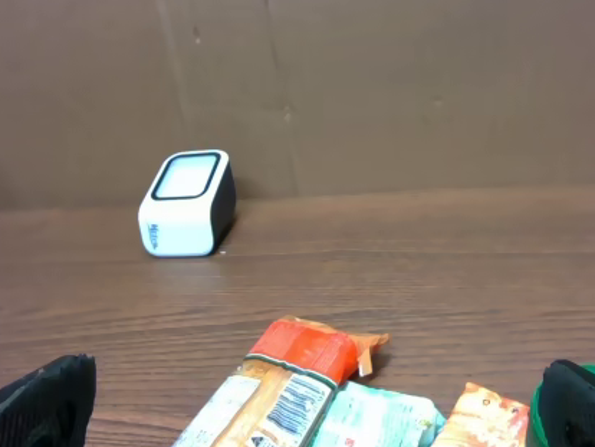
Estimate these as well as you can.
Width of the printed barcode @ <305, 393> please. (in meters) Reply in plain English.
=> In reality, the printed barcode @ <305, 393> is 0.024 meters wide.
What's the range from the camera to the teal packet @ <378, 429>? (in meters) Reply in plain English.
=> Along the camera's viewing axis, the teal packet @ <378, 429> is 0.269 meters out.
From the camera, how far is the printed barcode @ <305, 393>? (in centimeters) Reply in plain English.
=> The distance between the lens and the printed barcode @ <305, 393> is 29.0 centimeters.
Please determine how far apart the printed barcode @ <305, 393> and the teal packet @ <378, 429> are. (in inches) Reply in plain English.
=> The distance of the printed barcode @ <305, 393> from the teal packet @ <378, 429> is about 1.9 inches.
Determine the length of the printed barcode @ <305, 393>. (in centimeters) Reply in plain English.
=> Lengthwise, the printed barcode @ <305, 393> comes in at around 3.6 centimeters.
